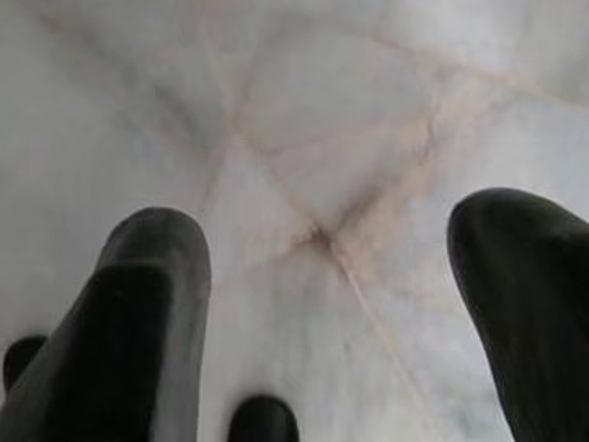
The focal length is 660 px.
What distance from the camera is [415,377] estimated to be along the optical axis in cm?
65.7

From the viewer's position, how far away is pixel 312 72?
0.678 meters

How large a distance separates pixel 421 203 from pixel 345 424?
23.0cm

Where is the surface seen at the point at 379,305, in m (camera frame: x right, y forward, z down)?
(0.082, 0.661, 0.083)

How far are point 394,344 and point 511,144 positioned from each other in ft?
0.770

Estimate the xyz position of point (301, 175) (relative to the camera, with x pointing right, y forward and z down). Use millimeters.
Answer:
(5, 668, -46)

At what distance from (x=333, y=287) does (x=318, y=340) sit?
53 millimetres

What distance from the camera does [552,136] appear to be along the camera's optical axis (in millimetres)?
687

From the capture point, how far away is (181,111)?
2.193 feet

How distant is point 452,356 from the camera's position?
66.1 centimetres

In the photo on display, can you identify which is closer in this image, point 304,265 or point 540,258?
point 540,258

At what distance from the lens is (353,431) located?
25.53 inches

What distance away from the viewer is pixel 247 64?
2.217ft

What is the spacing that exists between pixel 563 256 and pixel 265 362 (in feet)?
1.939

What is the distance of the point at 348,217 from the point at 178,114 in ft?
0.657

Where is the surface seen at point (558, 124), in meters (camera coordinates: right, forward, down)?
(0.267, 0.688, -0.098)

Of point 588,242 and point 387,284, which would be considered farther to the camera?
point 387,284

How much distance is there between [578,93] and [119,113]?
0.468 m

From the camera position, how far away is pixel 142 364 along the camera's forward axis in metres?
0.064

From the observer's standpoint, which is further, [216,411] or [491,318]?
[216,411]

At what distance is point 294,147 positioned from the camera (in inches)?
26.40
